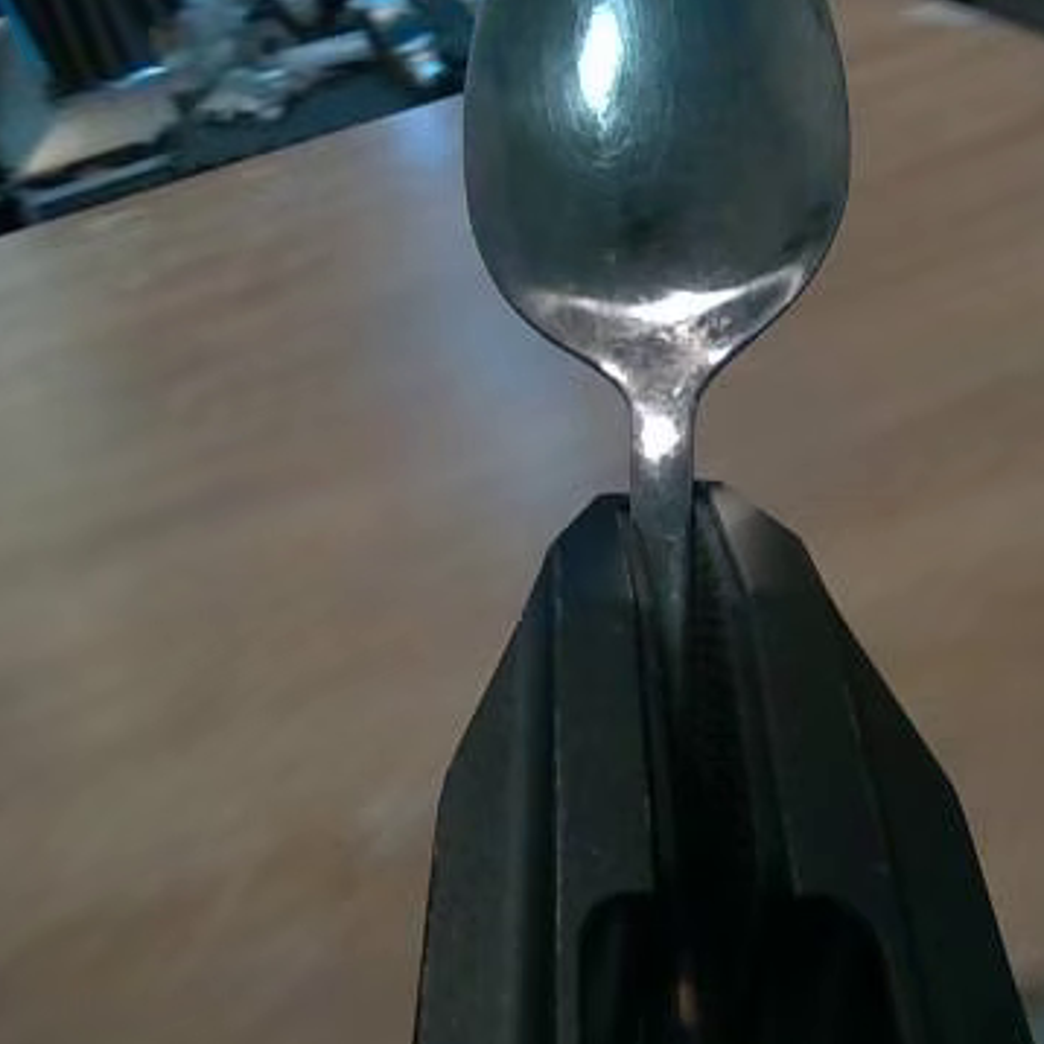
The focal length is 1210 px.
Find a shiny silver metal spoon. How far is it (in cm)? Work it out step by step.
Location: (654, 97)
Edges: (476, 234), (832, 234)
Apparent size = 832 - 476 = 356 px
True size ≈ 3.9 cm
Distance from the camera = focal length * true size / apparent size = 1210 * 3.9 / 356 = 13.3 cm
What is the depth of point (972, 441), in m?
0.31
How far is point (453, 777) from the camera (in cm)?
8.0
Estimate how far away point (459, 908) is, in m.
0.07
